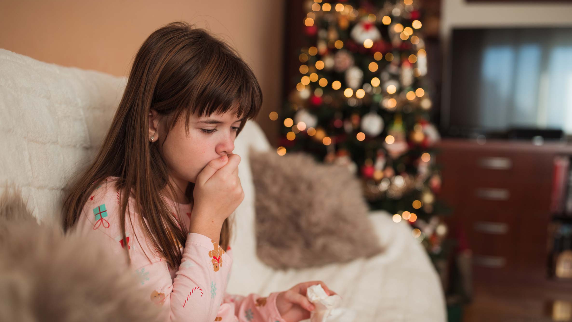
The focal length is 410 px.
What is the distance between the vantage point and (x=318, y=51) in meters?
2.45

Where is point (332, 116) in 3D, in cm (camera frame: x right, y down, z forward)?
(28, -26, 241)

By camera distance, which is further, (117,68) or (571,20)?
(571,20)

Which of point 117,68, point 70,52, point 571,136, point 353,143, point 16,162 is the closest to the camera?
point 16,162

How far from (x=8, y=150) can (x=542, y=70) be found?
3271 mm

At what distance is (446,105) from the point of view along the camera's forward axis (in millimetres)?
3101

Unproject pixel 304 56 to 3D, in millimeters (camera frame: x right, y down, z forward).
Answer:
(109, -630, 2476)

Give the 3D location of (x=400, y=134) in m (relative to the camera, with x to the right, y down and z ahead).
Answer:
(0.65, -0.15, 2.34)

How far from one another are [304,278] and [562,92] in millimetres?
2663

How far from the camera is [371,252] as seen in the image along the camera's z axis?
1.43 meters

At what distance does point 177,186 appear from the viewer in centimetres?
82

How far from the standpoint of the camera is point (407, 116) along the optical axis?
7.67 ft

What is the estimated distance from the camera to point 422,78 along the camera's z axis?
238 cm

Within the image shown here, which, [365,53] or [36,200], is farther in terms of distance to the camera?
[365,53]

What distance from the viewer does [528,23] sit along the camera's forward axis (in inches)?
124

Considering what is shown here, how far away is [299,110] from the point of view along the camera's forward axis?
2459 millimetres

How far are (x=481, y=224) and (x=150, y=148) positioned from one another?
2.54 meters

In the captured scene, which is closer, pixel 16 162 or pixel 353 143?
pixel 16 162

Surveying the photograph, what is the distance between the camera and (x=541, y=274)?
2659 mm

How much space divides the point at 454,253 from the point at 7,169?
8.15 feet

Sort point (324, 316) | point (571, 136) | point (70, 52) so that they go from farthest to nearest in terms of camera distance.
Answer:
1. point (571, 136)
2. point (70, 52)
3. point (324, 316)

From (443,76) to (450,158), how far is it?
0.80 meters

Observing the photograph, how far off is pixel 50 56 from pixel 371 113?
1.73 meters
